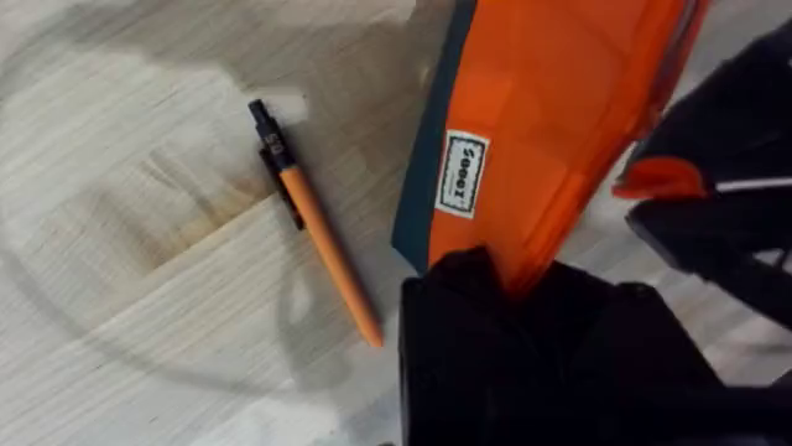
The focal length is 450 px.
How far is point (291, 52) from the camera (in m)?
0.21
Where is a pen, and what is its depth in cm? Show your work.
Position in the image: (295, 191)
Endpoints: (250, 103), (377, 346)
Size in the image = sqrt((377 - 250)^2 + (346 - 103)^2) = 274 px
True size: about 14.5 cm
Distance from the camera = focal length * true size / size in the image = 450 * 14.5 / 274 = 23.8 cm
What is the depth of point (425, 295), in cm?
15.7
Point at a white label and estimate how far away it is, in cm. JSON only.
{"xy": [465, 146], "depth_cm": 19.1}
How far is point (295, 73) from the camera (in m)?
0.21
